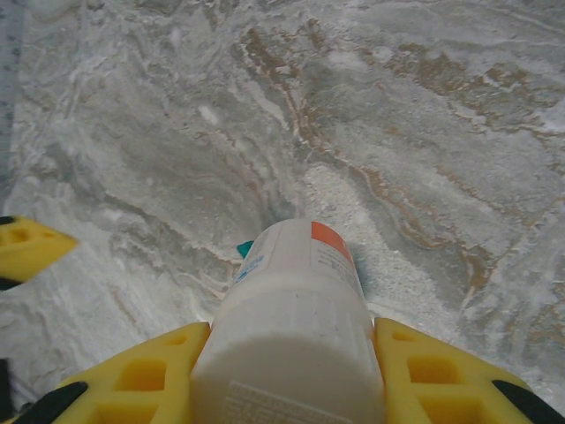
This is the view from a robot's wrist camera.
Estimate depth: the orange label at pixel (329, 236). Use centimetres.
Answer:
about 11.2 cm
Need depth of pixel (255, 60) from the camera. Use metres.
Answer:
about 0.343 m
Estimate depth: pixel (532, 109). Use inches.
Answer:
about 9.1 in
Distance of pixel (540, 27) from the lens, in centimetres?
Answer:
about 23.1 cm
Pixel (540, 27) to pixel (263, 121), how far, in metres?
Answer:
about 0.224 m
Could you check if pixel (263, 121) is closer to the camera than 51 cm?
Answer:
yes
